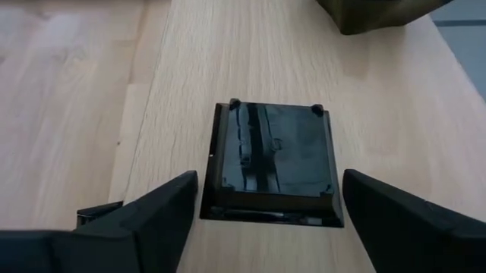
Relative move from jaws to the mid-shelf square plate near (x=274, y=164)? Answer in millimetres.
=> right by 2 millimetres, up by 9 millimetres and back by 3 millimetres
